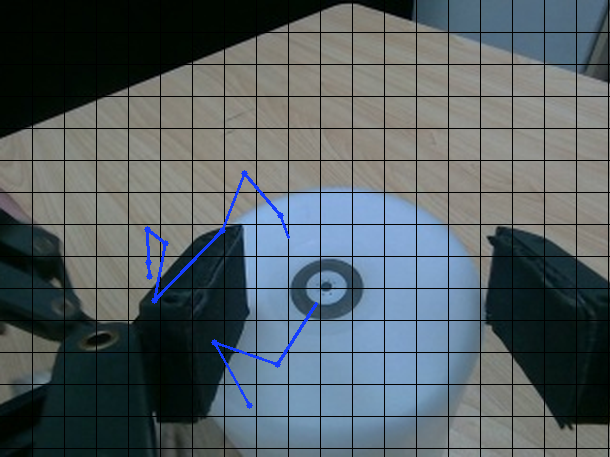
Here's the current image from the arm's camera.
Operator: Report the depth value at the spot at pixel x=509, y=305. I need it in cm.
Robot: 8.7 cm.
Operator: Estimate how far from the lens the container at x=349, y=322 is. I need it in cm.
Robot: 9.5 cm.
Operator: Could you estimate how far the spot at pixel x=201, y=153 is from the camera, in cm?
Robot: 37.2 cm.
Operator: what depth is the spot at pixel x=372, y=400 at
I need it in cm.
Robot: 8.4 cm.
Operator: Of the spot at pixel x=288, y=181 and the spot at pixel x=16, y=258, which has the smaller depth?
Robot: The spot at pixel x=16, y=258.
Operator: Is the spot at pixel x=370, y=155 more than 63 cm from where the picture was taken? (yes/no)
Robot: No.
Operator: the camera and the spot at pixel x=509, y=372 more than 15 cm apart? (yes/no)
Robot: Yes.
